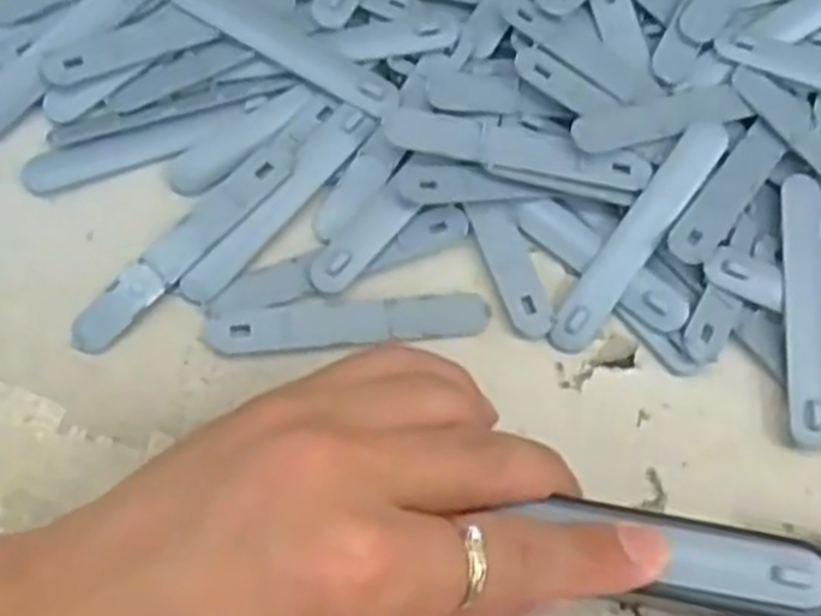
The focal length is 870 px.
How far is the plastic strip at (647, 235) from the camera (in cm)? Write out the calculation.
Edge pixels: (715, 124), (558, 349)
True size ≈ 9.6 cm
Size in the image = sqrt((715 - 558)^2 + (349 - 124)^2) = 274 px
Distance from the camera = focal length * true size / size in the image = 870 * 9.6 / 274 = 30.5 cm
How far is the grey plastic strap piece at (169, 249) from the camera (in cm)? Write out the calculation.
Edge pixels: (75, 347), (283, 150)
True size ≈ 9.9 cm
Size in the image = sqrt((283 - 75)^2 + (347 - 150)^2) = 286 px
Distance from the camera = focal length * true size / size in the image = 870 * 9.9 / 286 = 30.1 cm
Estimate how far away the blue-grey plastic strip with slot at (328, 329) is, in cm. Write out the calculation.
Edge pixels: (202, 334), (489, 309)
True size ≈ 9.9 cm
Size in the image = sqrt((489 - 202)^2 + (334 - 309)^2) = 288 px
Distance from the camera = focal length * true size / size in the image = 870 * 9.9 / 288 = 29.9 cm
